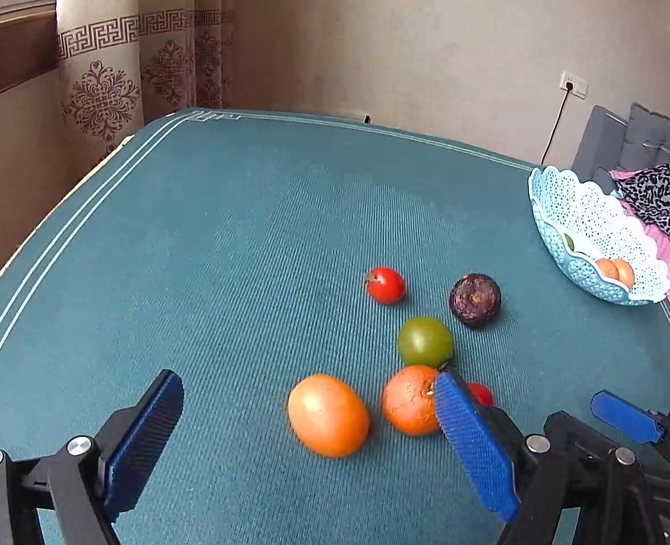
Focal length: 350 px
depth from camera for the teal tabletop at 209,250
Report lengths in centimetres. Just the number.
25.7
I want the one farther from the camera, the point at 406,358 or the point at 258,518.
point at 406,358
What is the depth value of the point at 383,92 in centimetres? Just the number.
131.5
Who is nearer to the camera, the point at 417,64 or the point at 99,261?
point at 99,261
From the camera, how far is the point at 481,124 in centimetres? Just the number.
138.8
